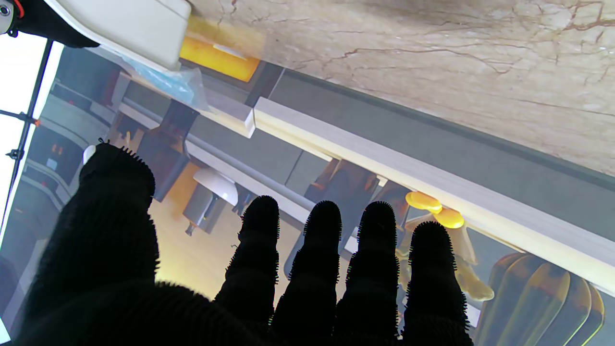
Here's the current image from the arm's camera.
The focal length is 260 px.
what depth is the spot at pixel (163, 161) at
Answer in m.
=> It's 0.707 metres away.
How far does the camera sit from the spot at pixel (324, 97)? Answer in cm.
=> I'd estimate 54.6 centimetres.
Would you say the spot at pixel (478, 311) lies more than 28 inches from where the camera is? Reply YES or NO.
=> NO.
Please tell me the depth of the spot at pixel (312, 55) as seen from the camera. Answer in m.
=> About 0.447 metres from the camera.
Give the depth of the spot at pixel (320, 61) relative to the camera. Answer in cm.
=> Looks like 45.8 centimetres.
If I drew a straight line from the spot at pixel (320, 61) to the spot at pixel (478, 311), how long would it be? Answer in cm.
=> About 46.6 centimetres.
